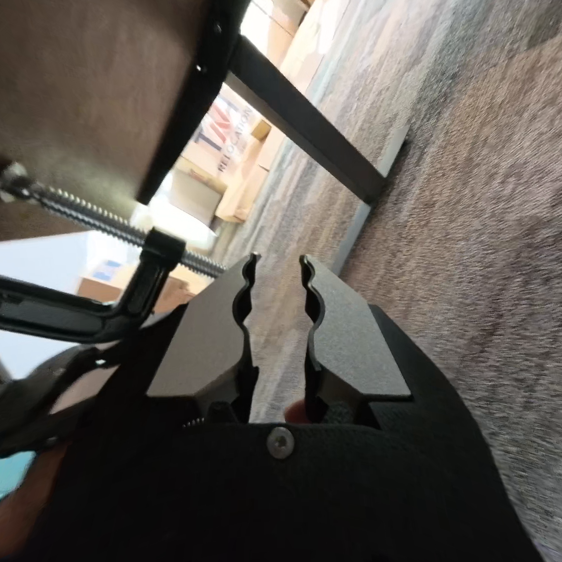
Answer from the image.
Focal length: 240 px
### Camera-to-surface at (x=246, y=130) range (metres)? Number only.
2.77

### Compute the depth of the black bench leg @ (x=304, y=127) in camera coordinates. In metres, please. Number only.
0.68

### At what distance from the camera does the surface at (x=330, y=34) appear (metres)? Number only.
2.10

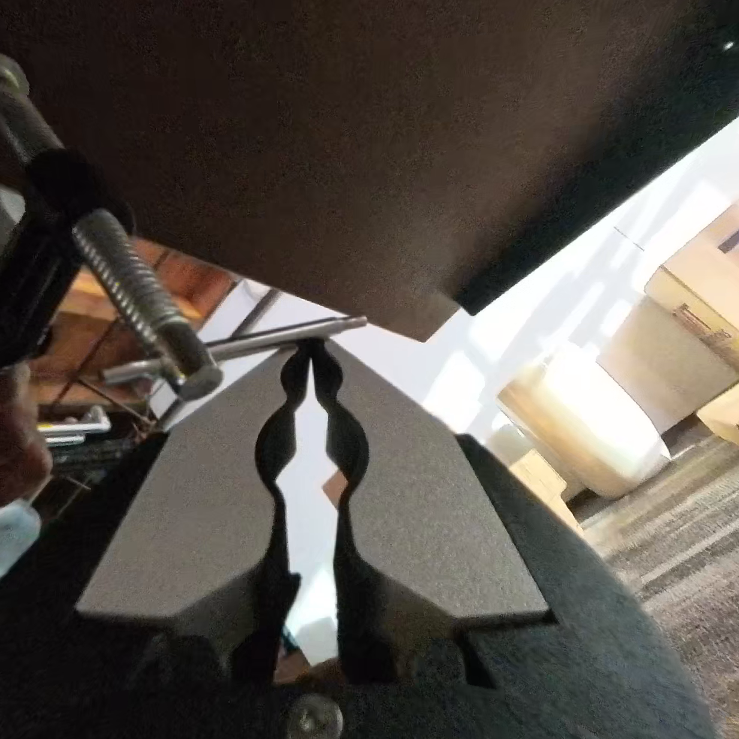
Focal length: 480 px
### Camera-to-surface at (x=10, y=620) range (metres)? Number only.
0.06

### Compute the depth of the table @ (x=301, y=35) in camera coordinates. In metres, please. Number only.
0.21

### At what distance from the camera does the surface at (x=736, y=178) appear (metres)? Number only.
3.12

